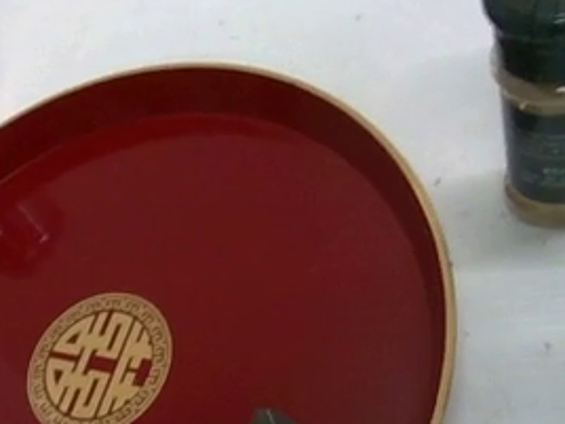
I want to know how far the tray @ 304,235 is from the black-capped bottle @ 563,76. I need it in cm.

12.5 cm or so.

does the spot at 325,95 exceed 84 cm in distance from the camera

No

Ranking the black-capped bottle @ 563,76 and the spot at 344,117 by distance from the camera, which comes out farther?

The spot at 344,117 sits farther back.

